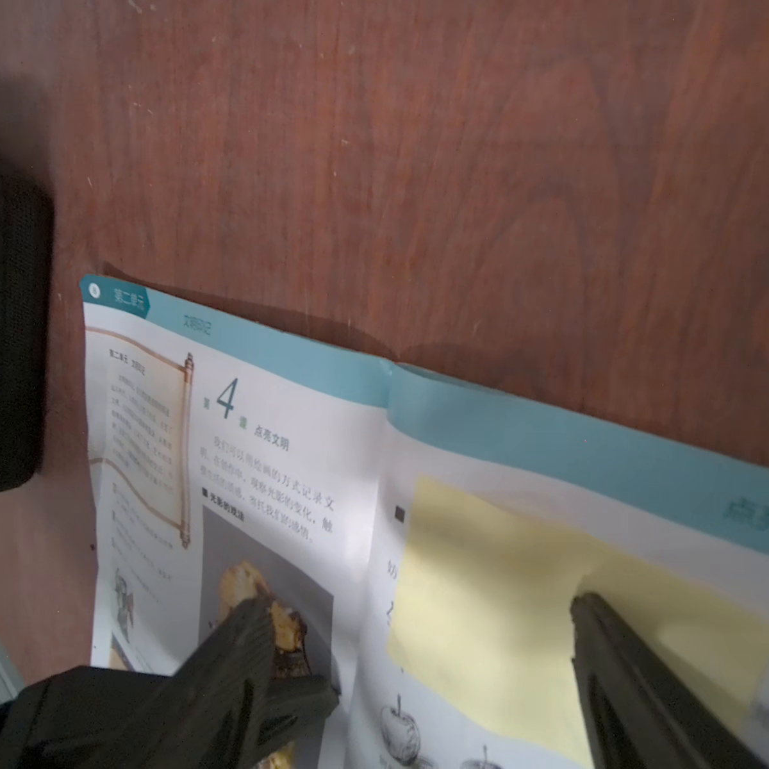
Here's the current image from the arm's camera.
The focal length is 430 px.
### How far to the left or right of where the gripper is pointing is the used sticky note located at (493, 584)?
Right: 1.6 centimeters.

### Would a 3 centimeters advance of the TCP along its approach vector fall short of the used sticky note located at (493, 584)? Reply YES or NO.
NO.

